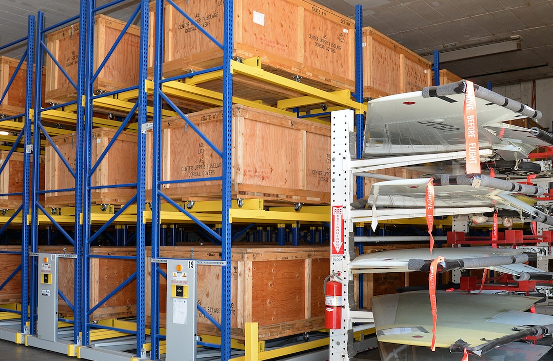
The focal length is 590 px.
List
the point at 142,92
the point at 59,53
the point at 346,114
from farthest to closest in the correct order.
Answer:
the point at 59,53, the point at 142,92, the point at 346,114

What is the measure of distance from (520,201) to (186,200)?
13.0ft

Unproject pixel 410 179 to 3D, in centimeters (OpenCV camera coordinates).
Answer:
(117, -1, 514)

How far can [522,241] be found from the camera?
8.98 m

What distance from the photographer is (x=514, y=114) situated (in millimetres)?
4987

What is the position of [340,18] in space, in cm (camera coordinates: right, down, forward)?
(90, -227, 835)

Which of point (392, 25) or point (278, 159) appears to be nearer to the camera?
point (278, 159)

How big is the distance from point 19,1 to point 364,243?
7933mm

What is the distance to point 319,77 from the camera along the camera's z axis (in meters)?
7.93

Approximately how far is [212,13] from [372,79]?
111 inches

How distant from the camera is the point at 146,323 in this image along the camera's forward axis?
8185mm

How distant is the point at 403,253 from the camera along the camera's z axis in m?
6.03

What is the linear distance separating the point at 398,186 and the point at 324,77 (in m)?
2.72

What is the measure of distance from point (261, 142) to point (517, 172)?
312 cm

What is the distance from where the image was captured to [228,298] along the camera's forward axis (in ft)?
21.8

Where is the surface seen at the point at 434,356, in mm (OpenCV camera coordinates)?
(1567, 1745, 5769)

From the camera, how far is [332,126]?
6592 mm

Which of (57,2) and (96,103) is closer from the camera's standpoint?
(96,103)

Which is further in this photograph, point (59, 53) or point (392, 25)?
point (392, 25)

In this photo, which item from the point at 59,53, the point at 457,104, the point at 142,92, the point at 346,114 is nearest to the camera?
the point at 457,104

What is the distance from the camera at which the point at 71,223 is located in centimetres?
1025

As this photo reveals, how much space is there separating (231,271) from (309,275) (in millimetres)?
1491

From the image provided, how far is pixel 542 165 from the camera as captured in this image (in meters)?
9.50
